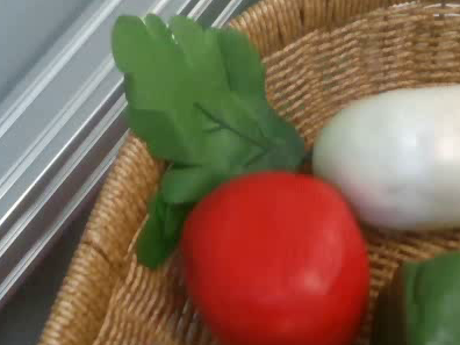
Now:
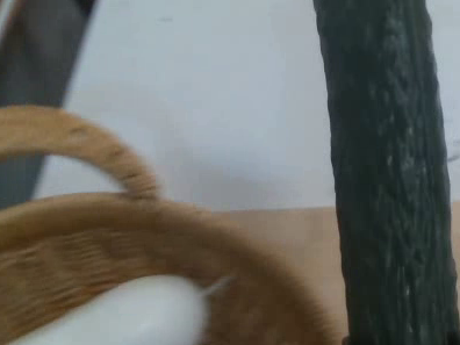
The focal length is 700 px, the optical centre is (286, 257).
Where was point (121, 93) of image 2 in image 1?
out of view
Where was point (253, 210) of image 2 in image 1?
out of view
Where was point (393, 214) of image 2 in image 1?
out of view
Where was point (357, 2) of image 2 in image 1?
out of view
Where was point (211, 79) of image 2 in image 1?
out of view
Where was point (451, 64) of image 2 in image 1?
out of view
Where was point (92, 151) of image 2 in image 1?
out of view
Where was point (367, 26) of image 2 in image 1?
out of view
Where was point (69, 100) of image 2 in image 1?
out of view
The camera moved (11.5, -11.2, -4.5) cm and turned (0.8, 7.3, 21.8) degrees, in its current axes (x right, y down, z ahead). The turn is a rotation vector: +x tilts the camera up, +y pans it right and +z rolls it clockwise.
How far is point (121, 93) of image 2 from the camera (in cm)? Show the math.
Match in image 1: out of view, so can't triangulate
Depth by eye ≈ 46.3 cm
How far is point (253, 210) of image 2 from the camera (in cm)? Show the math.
Match in image 1: out of view, so can't triangulate
Depth by eye ≈ 40.8 cm
